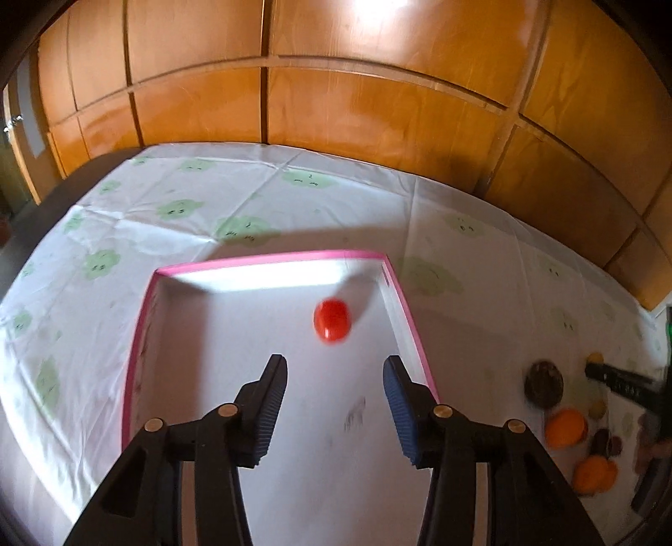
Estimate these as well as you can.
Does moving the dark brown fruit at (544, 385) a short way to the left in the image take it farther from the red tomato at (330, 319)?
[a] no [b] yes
[a]
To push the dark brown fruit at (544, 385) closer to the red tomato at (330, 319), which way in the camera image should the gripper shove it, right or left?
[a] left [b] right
[a]
